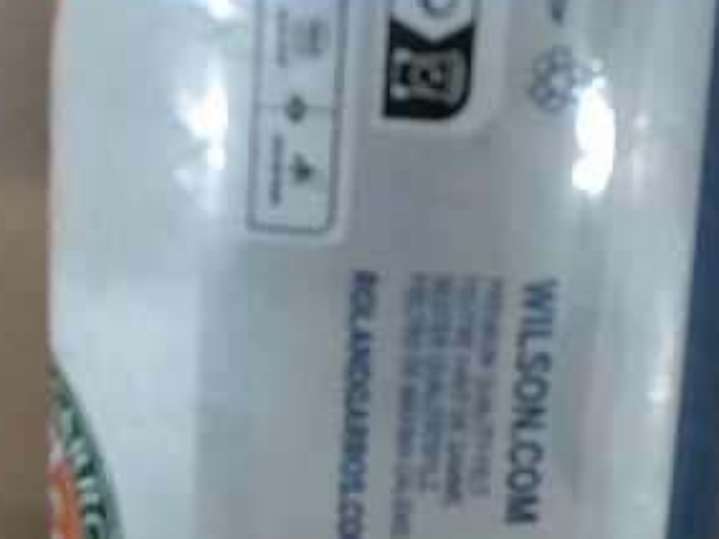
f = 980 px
[request] need distance the point at 416,461 to the can @ 401,317
No need to be exact.
[reply] 1cm
[request] The point at 386,178 and the point at 629,132: distance? No need to be exact.
[reply] 2cm
[request] what is distance of the point at 570,347 to the camera
No need to be exact.
[reply] 8cm
[request] Checking: how far is the point at 355,256 from the point at 545,398? No need to be exact.
[reply] 2cm
[request] What is the depth value of the can @ 401,317? No need to be exact.
[reply] 8cm
[request] How far away does the point at 355,256 sit from the point where this was shot? No need to be exact.
[reply] 8cm
